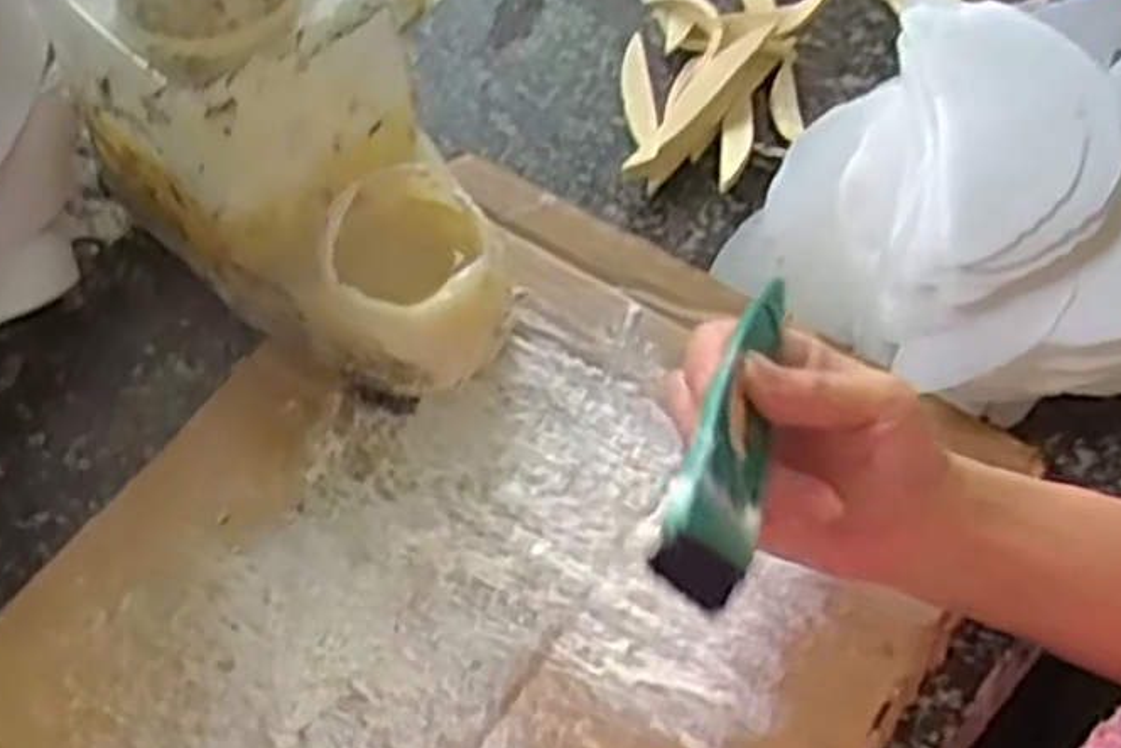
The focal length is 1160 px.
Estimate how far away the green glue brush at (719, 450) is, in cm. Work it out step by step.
Edges: (771, 278), (706, 612)
Physical span across the line of sight ≈ 10.0 cm
Apparent span = sqrt((771 - 706)^2 + (612 - 278)^2) = 340 px
Depth = focal length * physical span / apparent span = 1160 * 10.0 / 340 = 34.1 cm
